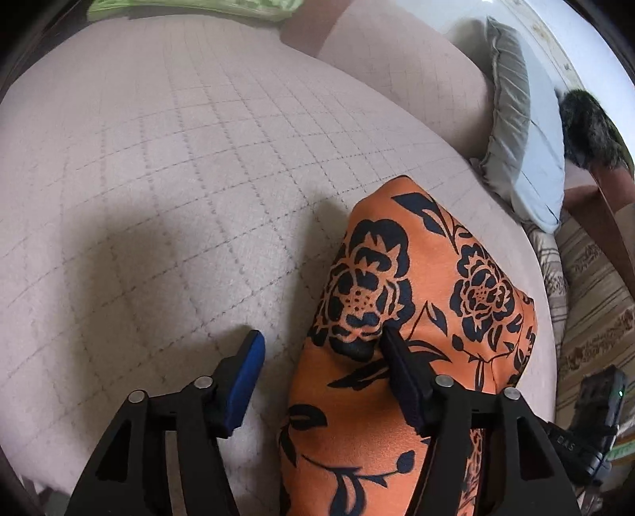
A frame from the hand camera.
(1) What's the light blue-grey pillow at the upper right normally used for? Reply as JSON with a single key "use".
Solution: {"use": "resting or supporting your head or back"}
(2) the point at x=216, y=427 vs the pale quilted cushion at x=159, y=179, which is further away
Answer in JSON.
Solution: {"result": "pale quilted cushion at x=159, y=179"}
(3) Depth-wise, which is further back, the point at x=470, y=203 or the point at x=400, y=210? Answer in JSON.
Solution: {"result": "point at x=470, y=203"}
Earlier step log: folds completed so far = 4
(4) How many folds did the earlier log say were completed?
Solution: 4 folds
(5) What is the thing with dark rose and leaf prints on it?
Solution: It's an orange piece of fabric with a dark floral pattern.
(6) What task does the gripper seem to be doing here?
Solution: It seems to be handling a piece of patterned fabric on a padded seat, maybe to fold or move it.
